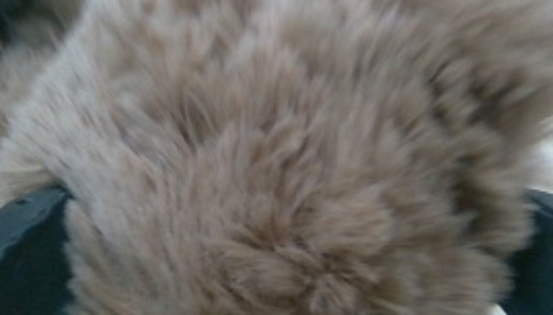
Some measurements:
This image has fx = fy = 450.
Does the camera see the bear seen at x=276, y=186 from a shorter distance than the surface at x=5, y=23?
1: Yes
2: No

1: Yes

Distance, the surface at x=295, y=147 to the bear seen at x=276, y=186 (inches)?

0.3 inches.

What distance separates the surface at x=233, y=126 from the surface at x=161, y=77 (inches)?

0.7 inches.

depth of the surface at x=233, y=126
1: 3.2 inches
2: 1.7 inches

1: 3.2 inches

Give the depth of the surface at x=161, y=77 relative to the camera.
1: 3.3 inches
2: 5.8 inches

1: 3.3 inches

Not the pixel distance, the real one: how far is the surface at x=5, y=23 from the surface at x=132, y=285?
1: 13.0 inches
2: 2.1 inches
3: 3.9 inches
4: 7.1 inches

3: 3.9 inches

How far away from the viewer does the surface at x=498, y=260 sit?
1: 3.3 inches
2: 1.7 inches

1: 3.3 inches

